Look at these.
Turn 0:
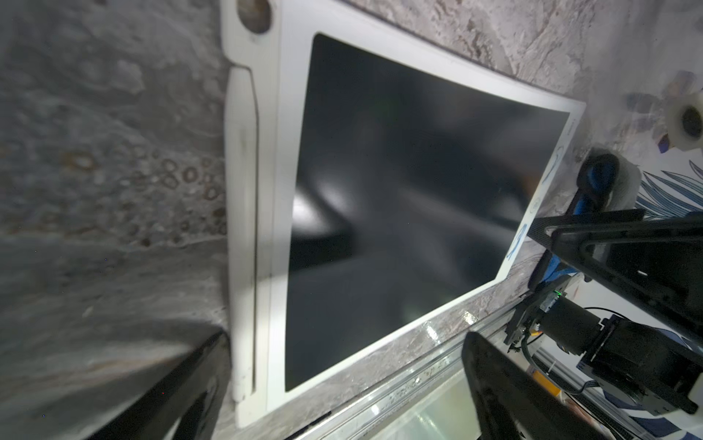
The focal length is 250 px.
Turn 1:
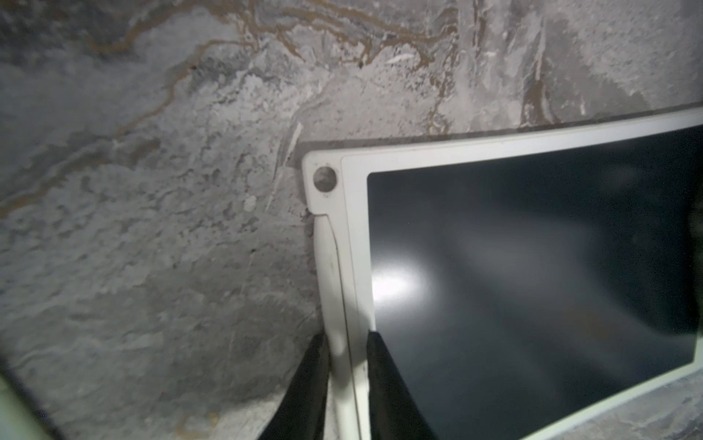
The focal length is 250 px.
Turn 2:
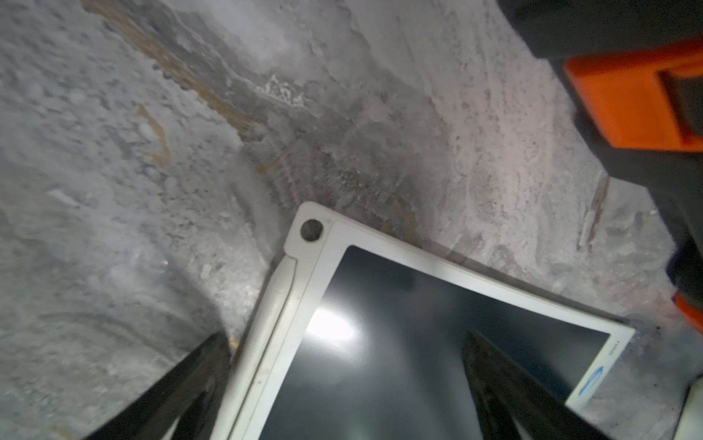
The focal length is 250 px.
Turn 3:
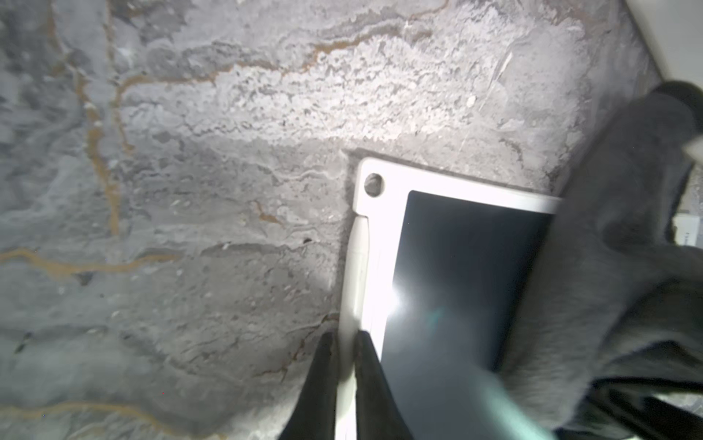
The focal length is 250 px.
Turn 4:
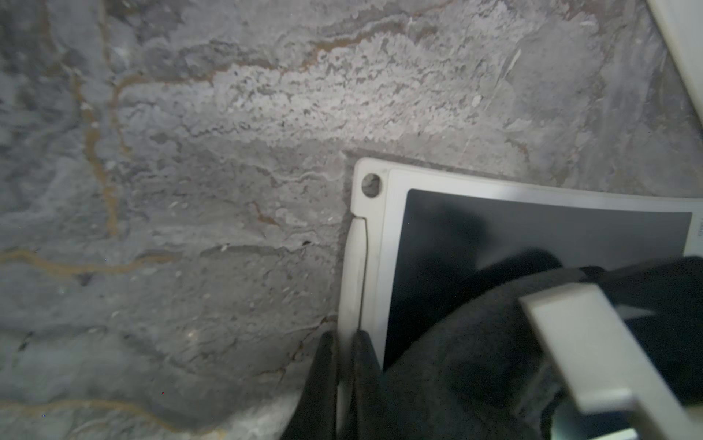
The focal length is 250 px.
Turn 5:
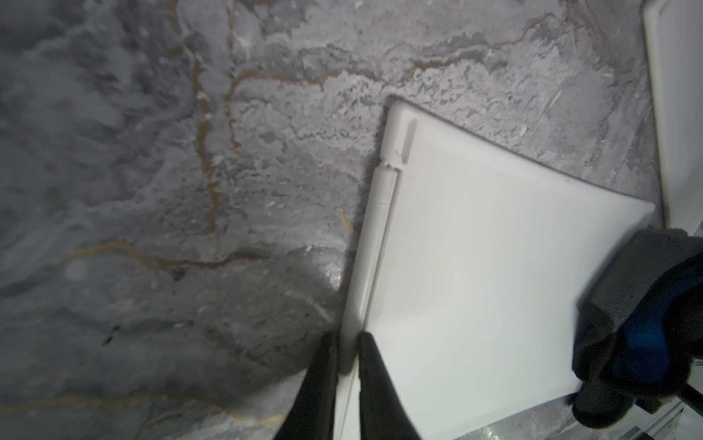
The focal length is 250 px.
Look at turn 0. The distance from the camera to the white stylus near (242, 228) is 8.0 centimeters.
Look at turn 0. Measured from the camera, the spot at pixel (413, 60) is 8.9 centimeters away.
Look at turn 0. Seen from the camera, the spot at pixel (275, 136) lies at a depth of 7.4 centimeters.
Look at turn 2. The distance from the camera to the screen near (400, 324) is 11.4 centimeters.
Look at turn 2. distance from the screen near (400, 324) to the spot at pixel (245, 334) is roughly 6.6 centimeters
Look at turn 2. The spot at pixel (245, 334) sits 9.6 centimeters from the camera.
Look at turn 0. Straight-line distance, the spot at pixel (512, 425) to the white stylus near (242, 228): 10.4 centimeters.
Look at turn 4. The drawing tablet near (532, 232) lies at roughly 10.7 centimeters from the camera.
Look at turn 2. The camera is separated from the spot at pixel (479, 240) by 11.4 centimeters.
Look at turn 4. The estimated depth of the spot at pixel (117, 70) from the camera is 6.6 centimeters.
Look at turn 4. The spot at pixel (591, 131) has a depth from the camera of 11.7 centimeters.
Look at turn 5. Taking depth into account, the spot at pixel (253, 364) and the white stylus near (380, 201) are 6.4 centimeters apart.
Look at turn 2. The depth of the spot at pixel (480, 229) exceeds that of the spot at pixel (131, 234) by 3.6 centimeters.
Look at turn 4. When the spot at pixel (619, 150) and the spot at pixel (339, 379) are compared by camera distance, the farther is the spot at pixel (619, 150).
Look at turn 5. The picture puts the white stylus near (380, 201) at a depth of 8.4 centimeters.
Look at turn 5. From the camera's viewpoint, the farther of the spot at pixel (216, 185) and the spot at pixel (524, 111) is the spot at pixel (524, 111).
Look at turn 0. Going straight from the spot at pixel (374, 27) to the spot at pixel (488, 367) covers 10.8 centimeters.
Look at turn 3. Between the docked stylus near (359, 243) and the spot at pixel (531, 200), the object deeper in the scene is the spot at pixel (531, 200).
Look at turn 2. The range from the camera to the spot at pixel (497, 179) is 10.7 centimeters.
